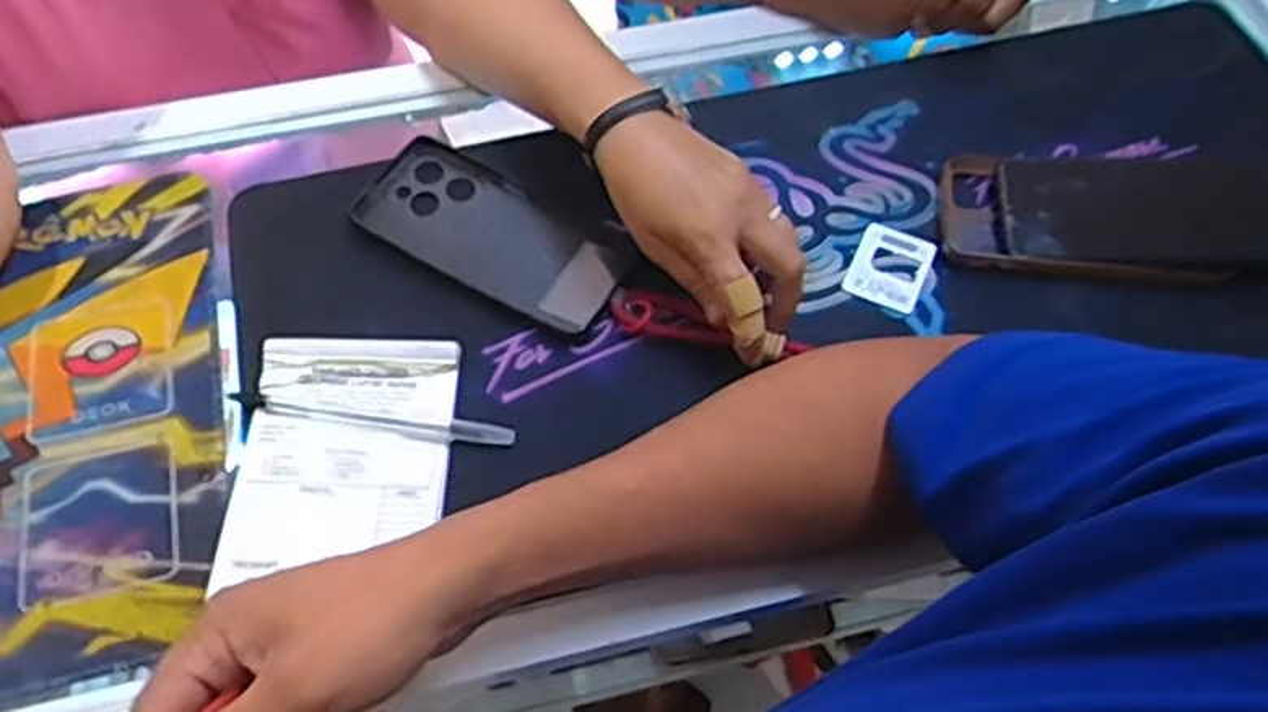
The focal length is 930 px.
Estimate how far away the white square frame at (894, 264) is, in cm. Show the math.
Edges: (854, 254), (926, 282)
True span across the view ≈ 4.6 cm
Apparent span = sqrt((926 - 854)^2 + (282 - 254)^2) = 77 px
Depth = focal length * true span / apparent span = 930 * 4.6 / 77 = 55.6 cm
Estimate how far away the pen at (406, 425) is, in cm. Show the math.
Edges: (260, 405), (516, 438)
True span across the view ≈ 13.7 cm
Apparent span = sqrt((516 - 260)^2 + (438 - 405)^2) = 258 px
Depth = focal length * true span / apparent span = 930 * 13.7 / 258 = 49.4 cm
